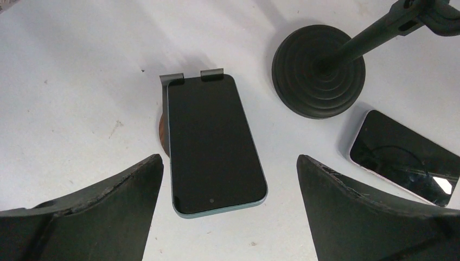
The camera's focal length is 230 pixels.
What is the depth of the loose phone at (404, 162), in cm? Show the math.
Physical span ~ 6.9 cm
Edges: (394, 183), (420, 135)
Span in the image = sqrt((420 - 394)**2 + (183 - 135)**2) = 55 px
Distance from the camera = focal length * physical span / span in the image = 230 * 6.9 / 55 = 28.9 cm
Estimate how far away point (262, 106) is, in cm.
27.8
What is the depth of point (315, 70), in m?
0.27
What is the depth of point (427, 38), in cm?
30.2
